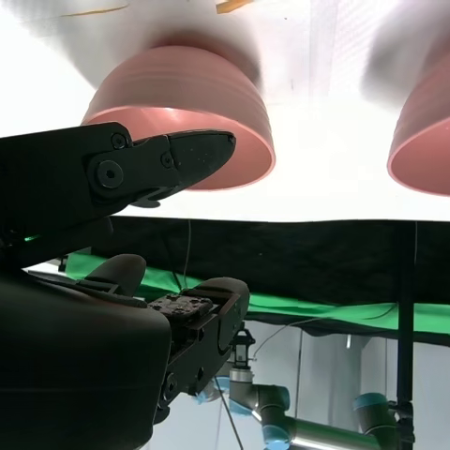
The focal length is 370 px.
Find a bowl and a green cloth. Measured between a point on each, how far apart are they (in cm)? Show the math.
Bowl: pixel (172, 88), depth ~ 17.4 cm
Green cloth: pixel (445, 319), depth ~ 73.5 cm
Difference across the image ~ 59.2 cm
Depth difference = 73.5 - 17.4 = 56.1 cm
Total distance = sqrt(difference across the image**2 + depth difference**2) = sqrt(59.2**2 + 56.1**2) = 81.6 cm
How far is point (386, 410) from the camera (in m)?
1.25
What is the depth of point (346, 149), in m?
0.31
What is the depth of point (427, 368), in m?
1.43
